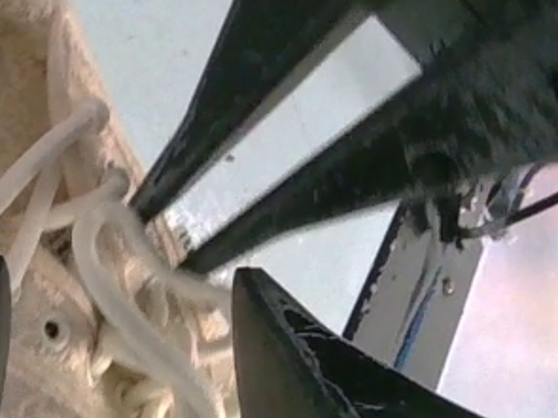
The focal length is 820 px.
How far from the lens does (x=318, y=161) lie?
156 millimetres

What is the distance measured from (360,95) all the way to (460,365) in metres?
0.243

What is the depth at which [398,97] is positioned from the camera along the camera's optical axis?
0.139 metres

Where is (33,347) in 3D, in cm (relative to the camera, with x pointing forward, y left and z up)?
(17.3, 5.4, -3.0)

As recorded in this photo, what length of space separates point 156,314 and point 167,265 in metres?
0.012

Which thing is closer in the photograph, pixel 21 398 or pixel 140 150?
pixel 21 398

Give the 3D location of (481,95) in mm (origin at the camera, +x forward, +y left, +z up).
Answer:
(127, -29, 17)

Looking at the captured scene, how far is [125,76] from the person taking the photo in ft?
0.926

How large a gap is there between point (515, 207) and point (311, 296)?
277 mm

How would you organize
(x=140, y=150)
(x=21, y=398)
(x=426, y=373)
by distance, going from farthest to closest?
(x=426, y=373) > (x=140, y=150) > (x=21, y=398)

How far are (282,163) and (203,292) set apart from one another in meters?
0.200

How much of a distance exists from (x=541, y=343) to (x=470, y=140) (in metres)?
0.704

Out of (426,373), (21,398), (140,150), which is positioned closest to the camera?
(21,398)

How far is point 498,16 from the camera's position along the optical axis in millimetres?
115

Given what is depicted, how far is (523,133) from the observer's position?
127mm

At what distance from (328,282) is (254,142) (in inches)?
3.98

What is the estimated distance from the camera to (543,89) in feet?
0.388

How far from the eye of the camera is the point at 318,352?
10.3 cm

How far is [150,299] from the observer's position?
0.616ft

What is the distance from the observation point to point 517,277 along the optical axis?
0.713 m

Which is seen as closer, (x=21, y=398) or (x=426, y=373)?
(x=21, y=398)

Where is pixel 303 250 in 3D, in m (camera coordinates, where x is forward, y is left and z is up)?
(0.402, -0.010, -0.020)
